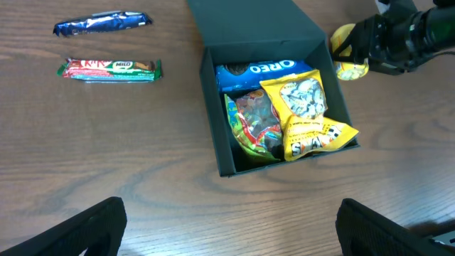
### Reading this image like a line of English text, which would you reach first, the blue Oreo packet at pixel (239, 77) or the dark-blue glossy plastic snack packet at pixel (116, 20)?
The dark-blue glossy plastic snack packet

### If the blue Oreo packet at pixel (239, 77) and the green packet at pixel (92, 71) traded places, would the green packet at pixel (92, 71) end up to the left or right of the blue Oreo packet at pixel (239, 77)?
Right

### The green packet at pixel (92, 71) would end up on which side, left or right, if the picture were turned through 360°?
Left

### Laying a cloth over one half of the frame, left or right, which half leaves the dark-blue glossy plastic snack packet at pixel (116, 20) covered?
Left

